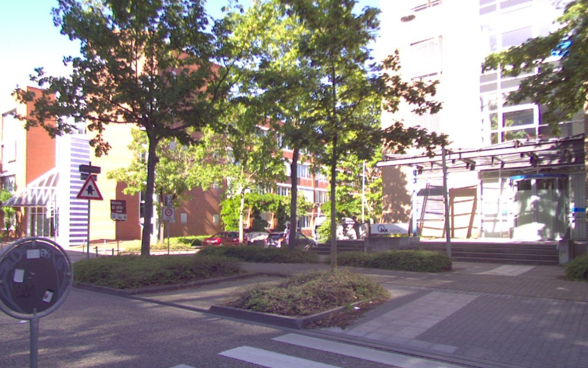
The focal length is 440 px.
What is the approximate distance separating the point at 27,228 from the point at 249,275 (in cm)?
3765

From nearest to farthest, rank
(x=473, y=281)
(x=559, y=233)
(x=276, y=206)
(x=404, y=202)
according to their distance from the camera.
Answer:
(x=473, y=281)
(x=559, y=233)
(x=404, y=202)
(x=276, y=206)

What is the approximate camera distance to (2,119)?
4549 cm

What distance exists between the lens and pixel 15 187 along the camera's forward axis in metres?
42.6

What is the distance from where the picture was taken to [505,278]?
1131 cm

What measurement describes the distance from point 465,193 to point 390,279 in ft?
43.7

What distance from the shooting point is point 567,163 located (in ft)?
63.3

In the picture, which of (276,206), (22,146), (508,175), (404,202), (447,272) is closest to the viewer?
(447,272)

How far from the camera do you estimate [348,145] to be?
9349mm

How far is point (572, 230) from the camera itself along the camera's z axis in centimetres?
1946

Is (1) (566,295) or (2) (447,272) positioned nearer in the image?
(1) (566,295)

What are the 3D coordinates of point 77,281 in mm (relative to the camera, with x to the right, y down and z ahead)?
(-5788, 2521, 11096)

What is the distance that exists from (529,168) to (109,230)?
3298cm

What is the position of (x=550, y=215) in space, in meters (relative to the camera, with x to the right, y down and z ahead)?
(10.71, 1.32, 19.19)

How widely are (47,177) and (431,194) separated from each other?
37552mm

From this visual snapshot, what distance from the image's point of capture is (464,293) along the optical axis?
919cm

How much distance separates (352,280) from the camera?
8717mm

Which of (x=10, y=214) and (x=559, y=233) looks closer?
(x=559, y=233)

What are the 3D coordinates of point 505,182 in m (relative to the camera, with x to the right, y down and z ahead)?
(9.82, -0.01, 21.32)

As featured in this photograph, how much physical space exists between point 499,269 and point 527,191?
6.95 meters

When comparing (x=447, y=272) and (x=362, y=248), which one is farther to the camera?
(x=362, y=248)

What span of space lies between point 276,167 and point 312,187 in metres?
43.1

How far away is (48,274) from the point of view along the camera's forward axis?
1492 cm
